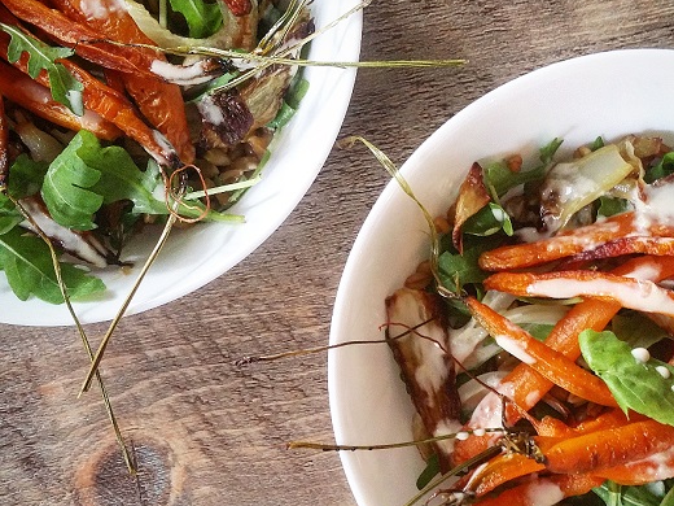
> How much is the width of the arugula leaf at (100, 184)?
A: 1.2 inches
B: 0.7 inches
C: 0.4 inches
A
> The caramelized fennel slice at (425, 362) — how wide is it in reality in inches?
0.8 inches
> Longest side of the caramelized fennel slice at (425, 362) — how long?
A: 0.4 inches
B: 2.6 inches
C: 0.7 inches
D: 1.3 inches
B
> How long does the arugula leaf at (100, 184) measure from end to end?
A: 1.7 inches
B: 3.2 inches
B
> how far the caramelized fennel slice at (425, 362) from the arugula leaf at (100, 184)
A: 5.4 inches
B: 57.4 inches
C: 26.1 inches
D: 11.9 inches
A
> What distance separates the arugula leaf at (100, 184) from the camera?
A: 5.3 inches
B: 18.3 inches
C: 2.8 inches
D: 9.8 inches
B
